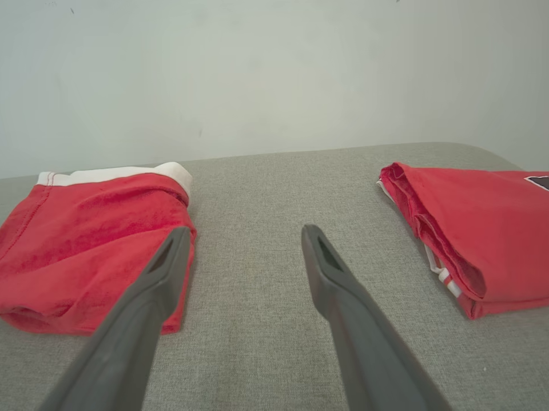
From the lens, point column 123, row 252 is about 20 cm away.
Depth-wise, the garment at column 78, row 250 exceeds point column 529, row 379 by 5 cm.
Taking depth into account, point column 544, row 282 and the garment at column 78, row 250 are 34 cm apart.
